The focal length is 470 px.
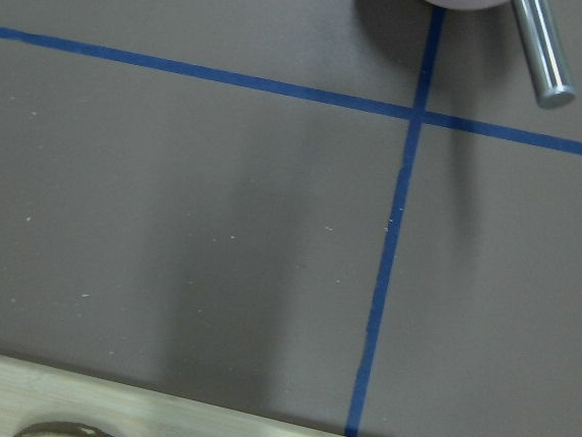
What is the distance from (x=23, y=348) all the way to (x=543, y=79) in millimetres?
421

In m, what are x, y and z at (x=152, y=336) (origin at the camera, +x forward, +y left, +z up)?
(0.379, 0.112, -0.096)

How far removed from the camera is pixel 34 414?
363mm

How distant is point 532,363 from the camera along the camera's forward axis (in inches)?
14.38

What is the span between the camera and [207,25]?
0.392 m

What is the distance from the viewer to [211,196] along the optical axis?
0.384m

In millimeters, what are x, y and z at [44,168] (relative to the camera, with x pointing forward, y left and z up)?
(391, 209, 43)

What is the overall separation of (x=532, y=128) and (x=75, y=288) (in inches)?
15.42

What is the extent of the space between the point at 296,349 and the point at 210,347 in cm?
6.8

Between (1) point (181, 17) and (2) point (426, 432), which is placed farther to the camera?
(1) point (181, 17)

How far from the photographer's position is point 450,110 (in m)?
0.380

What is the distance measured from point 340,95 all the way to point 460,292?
183 millimetres

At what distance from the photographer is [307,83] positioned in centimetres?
38.6

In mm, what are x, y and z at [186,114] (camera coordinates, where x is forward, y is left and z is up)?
(388, 87, 87)

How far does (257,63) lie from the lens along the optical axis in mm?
388

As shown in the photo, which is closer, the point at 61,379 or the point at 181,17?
the point at 61,379

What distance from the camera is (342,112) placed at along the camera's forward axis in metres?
0.383

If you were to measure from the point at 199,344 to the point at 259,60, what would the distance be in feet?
0.778

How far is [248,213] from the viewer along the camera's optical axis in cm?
38.2

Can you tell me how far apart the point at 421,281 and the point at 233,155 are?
181 mm

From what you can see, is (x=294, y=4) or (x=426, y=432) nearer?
(x=426, y=432)
